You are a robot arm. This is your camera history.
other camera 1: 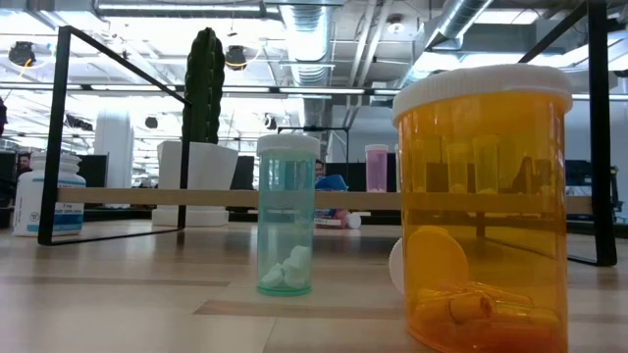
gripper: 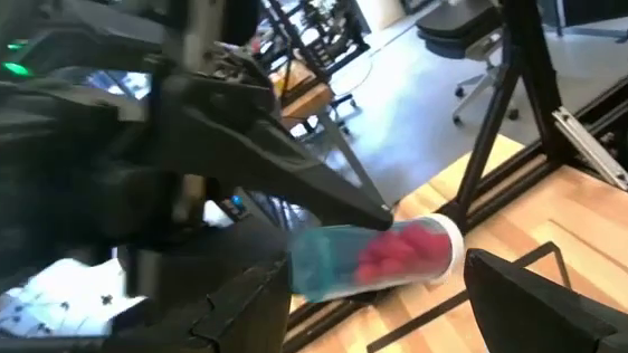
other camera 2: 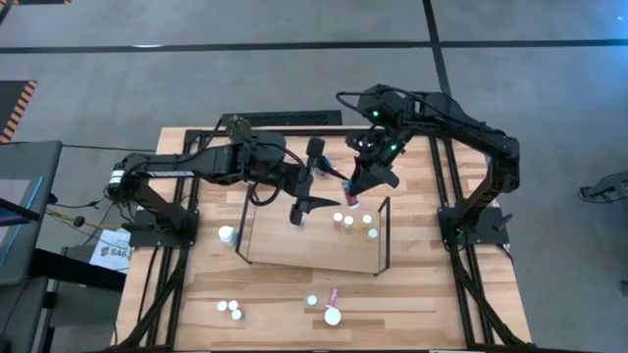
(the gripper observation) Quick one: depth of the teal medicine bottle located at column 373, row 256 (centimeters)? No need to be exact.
11 centimeters

